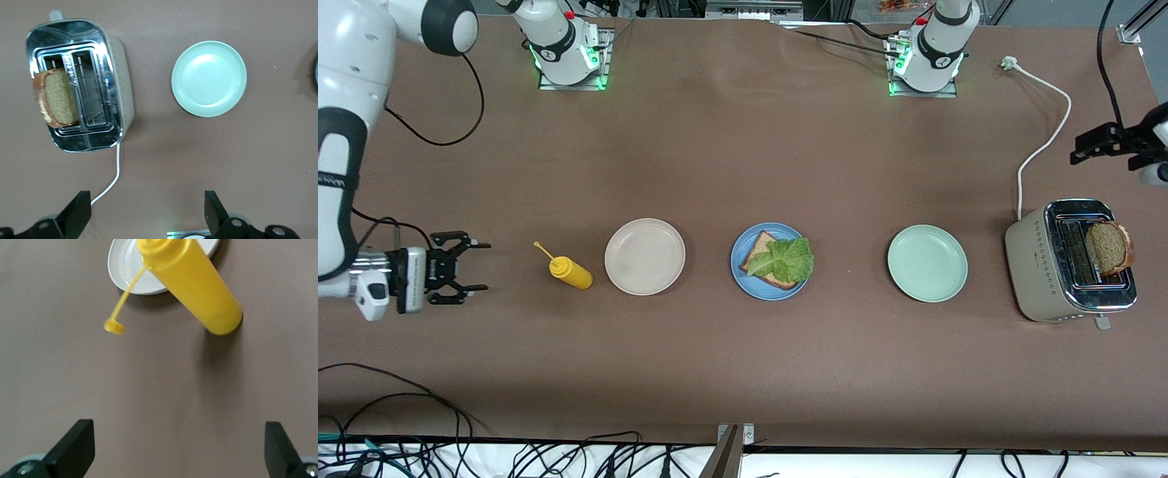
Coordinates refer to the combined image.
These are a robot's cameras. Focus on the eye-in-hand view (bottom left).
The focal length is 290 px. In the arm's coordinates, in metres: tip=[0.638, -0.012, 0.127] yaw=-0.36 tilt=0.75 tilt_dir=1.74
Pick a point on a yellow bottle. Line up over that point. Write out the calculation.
Yellow bottle: pixel (188, 278)
Spot straight below the gripper: (250, 449)
Gap right in the image ≈ -0.005 m
Gap up in the image ≈ 0.117 m
Image right, in the arm's axes = (cos(yaw), sin(yaw)) = (cos(-0.36), sin(-0.36)) = (0.936, -0.352)
Image up, in the arm's axes = (-sin(yaw), cos(yaw)) = (0.352, 0.936)
Move = gap right × image right + gap up × image up = -0.005 × (0.936, -0.352) + 0.117 × (0.352, 0.936) = (0.037, 0.111) m
Target = tip + move = (0.638, -0.012) + (0.037, 0.111) = (0.675, 0.099) m
Length of the move = √(0.037² + 0.111²) = 0.117 m
Lined up to begin with (within 0.02 m)? 0.117 ≥ 0.02, so no
